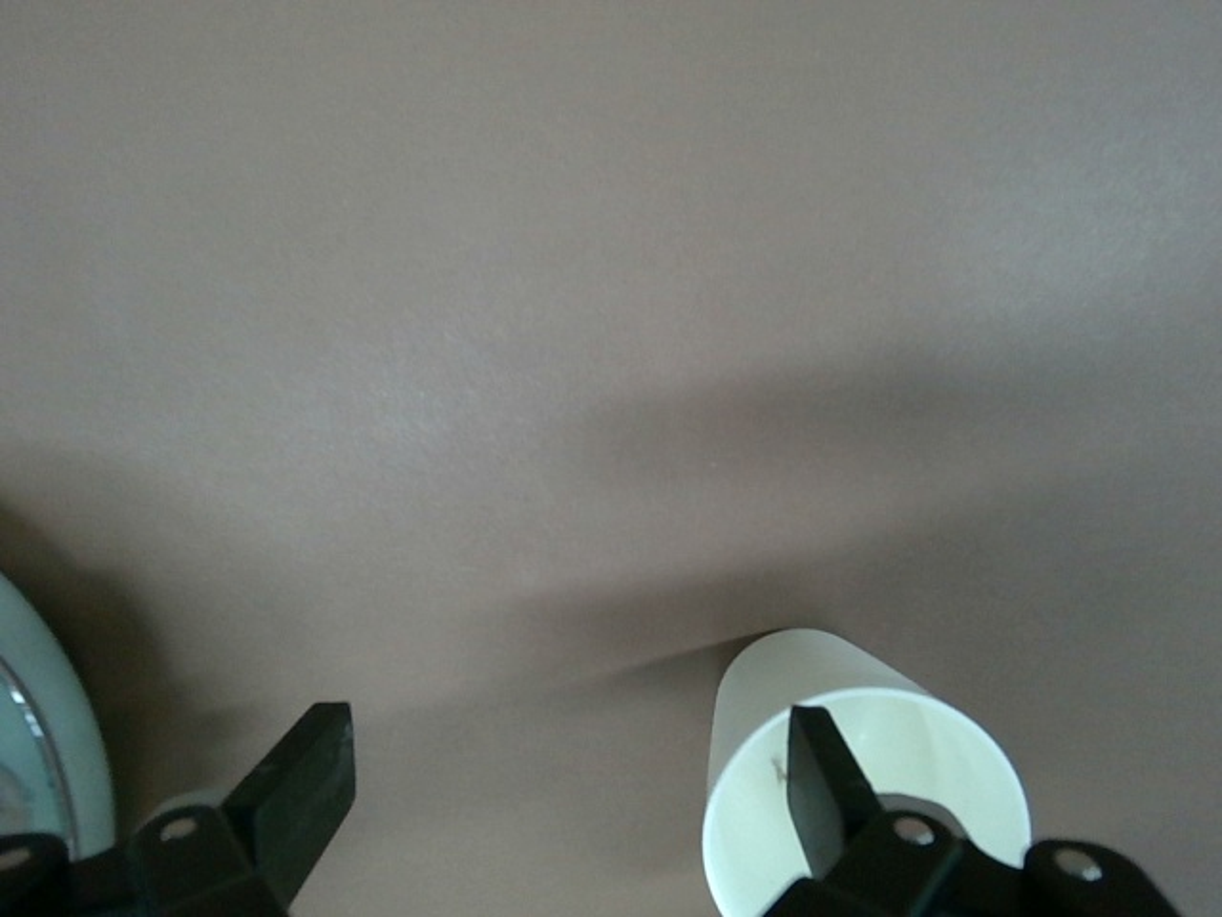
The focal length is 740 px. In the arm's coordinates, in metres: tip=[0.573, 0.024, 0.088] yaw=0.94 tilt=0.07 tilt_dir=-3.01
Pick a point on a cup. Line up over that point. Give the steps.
Cup: at (913, 746)
Going straight down, the gripper lands at: (600, 634)
Offset right in the image ≈ 0.099 m
Offset up in the image ≈ -0.028 m
Image right, in the arm's axes = (cos(yaw), sin(yaw)) = (cos(0.94), sin(0.94)) = (0.590, 0.808)
Image up, in the arm's axes = (-sin(yaw), cos(yaw)) = (-0.808, 0.590)
Move = offset right × image right + offset up × image up = 0.099 × (0.590, 0.808) + (-0.028) × (-0.808, 0.590) = (0.081, 0.063) m
Target = tip + move = (0.573, 0.024) + (0.081, 0.063) = (0.654, 0.087) m
Distance to move = √(0.081² + 0.063²) = 0.103 m
Already lined up (within 0.02 m)? 0.103 ≥ 0.02, so no
